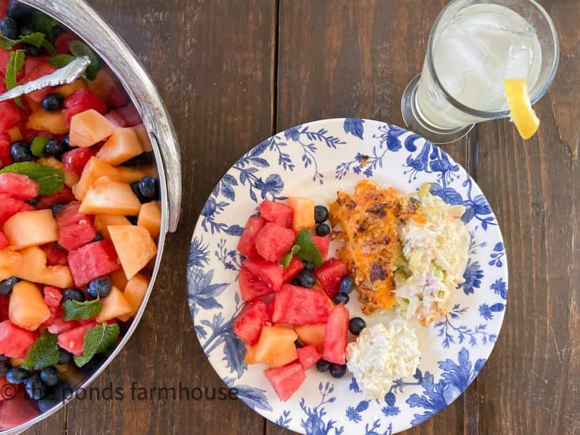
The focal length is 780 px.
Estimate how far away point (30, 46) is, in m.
0.560
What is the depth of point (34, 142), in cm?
57.7
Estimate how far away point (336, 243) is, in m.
0.649
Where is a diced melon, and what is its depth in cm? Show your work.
Position in the image: (110, 199)
Opposite edges: (84, 198), (140, 203)
Size in the image = √((140 - 84)² + (203 - 198)²) = 56 px
Actual size ≈ 4.1 cm
Distance from the camera = focal length × actual size / size in the image = 780 × 4.1 / 56 = 57.1 cm
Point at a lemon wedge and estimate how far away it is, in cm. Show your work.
Position in the image: (521, 107)
Opposite edges: (511, 78), (530, 136)
Size in the image = √((530 - 511)² + (136 - 78)²) = 61 px
Actual size ≈ 4.5 cm
Distance from the camera = focal length × actual size / size in the image = 780 × 4.5 / 61 = 57.5 cm
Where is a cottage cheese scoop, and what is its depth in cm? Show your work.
Position in the image: (383, 356)
Opposite edges: (358, 384), (410, 328)
Size in the image = √((410 - 358)² + (384 - 328)²) = 76 px
Actual size ≈ 6.0 cm
Distance from the camera = focal length × actual size / size in the image = 780 × 6.0 / 76 = 61.6 cm
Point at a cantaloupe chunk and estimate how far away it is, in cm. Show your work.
Position in the image: (103, 171)
Opposite edges: (74, 187), (142, 172)
Size in the image = √((142 - 74)² + (187 - 172)²) = 70 px
Actual size ≈ 5.1 cm
Distance from the camera = focal length × actual size / size in the image = 780 × 5.1 / 70 = 56.8 cm
